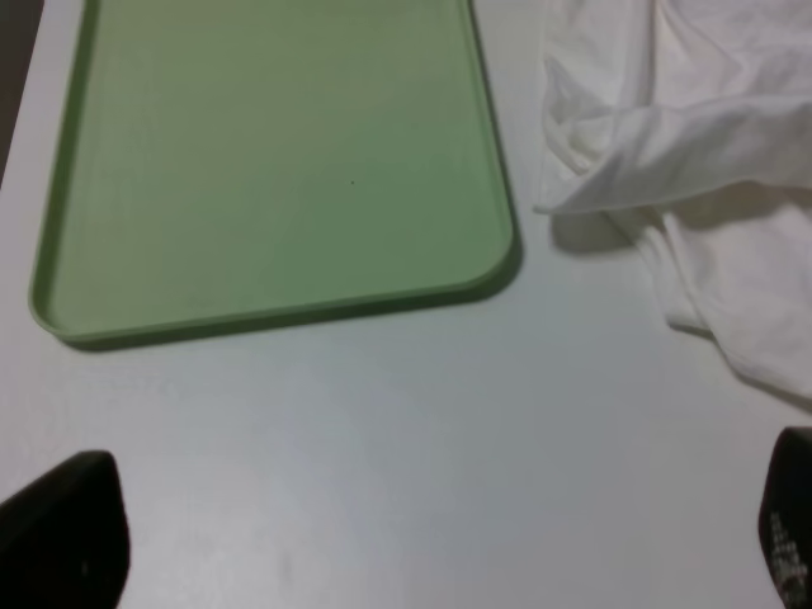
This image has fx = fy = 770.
> How far does the tray at pixel x=274, y=161 sit from the gripper fingertips? Report lengths in cm. Number only.
30.6
